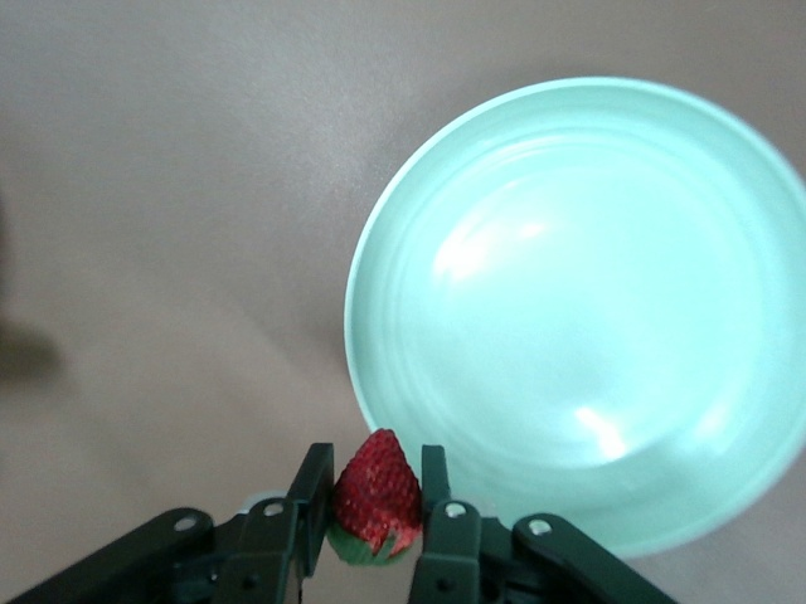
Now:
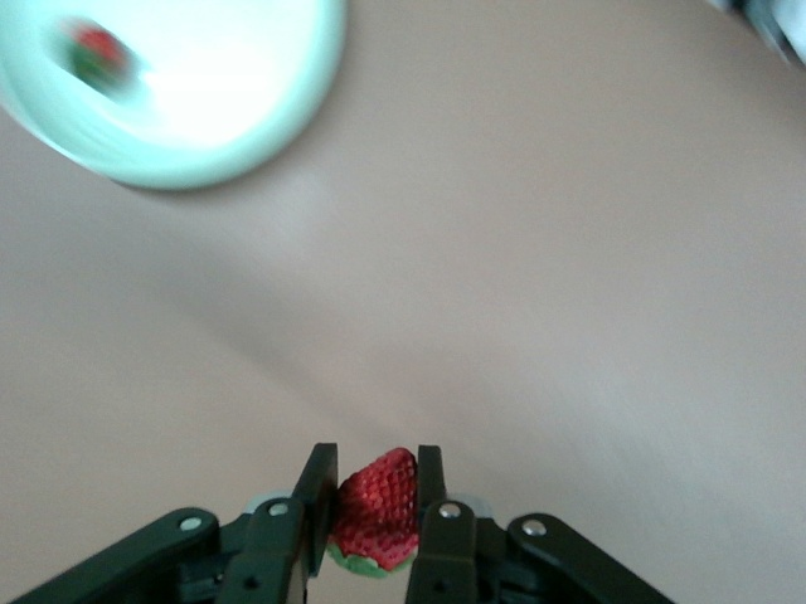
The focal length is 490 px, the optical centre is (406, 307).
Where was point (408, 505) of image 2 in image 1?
moved
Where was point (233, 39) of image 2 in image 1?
[646, 378]
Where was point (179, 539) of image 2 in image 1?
on the gripper
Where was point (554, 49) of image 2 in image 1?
out of view
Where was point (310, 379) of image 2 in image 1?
out of view
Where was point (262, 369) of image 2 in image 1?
out of view
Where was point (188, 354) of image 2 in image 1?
out of view
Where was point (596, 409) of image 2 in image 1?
out of view
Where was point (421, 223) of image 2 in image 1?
out of view
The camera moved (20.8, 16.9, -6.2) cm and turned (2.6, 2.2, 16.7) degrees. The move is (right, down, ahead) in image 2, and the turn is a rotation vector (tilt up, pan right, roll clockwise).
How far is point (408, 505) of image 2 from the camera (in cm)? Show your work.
Same point in image 1: it moved, so can't triangulate
Depth by eye ≈ 14.2 cm
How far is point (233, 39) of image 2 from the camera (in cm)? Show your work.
Same point in image 1: (646, 378)
Lens distortion: small
Corrected for the turn = (646, 378) rotated by (-2.6, -2.2, -16.7) degrees = (638, 331)
Disparity in x = 638 - 233 = 405 px
Pixels from centre = 638 - 406 = 232 px
Depth = (focal length * move right - pixels from centre * move ahead) / disparity = (490 * 20.8 - 232 * (-6.2)) / 405 = (10192 - (-1438.4)) / 405 = 11630.4 / 405 = 28.7 cm
